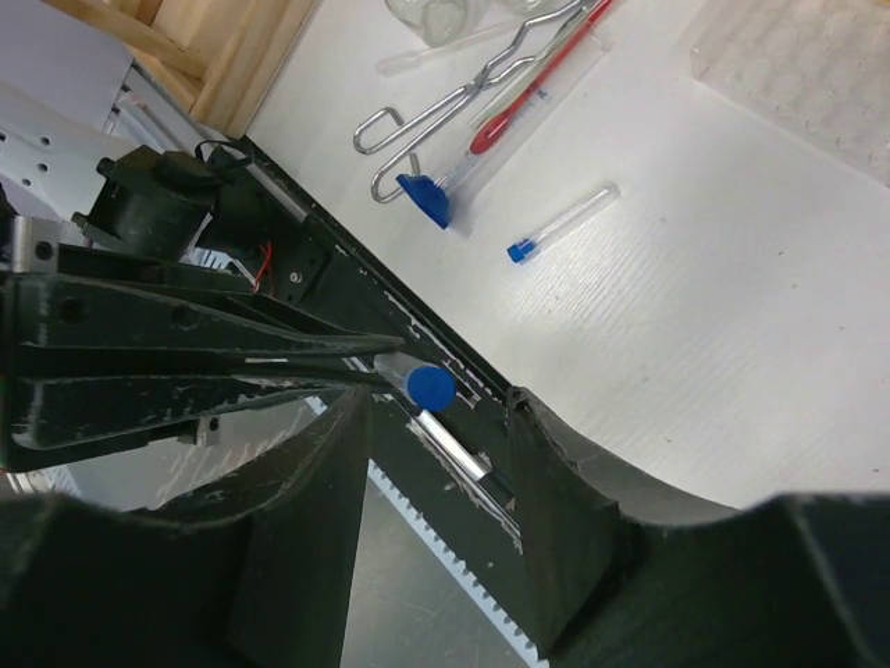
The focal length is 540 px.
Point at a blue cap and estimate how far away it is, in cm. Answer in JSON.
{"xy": [431, 386], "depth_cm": 15.8}
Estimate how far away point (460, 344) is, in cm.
41.7
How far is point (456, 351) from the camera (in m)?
0.42
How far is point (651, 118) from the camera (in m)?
0.35
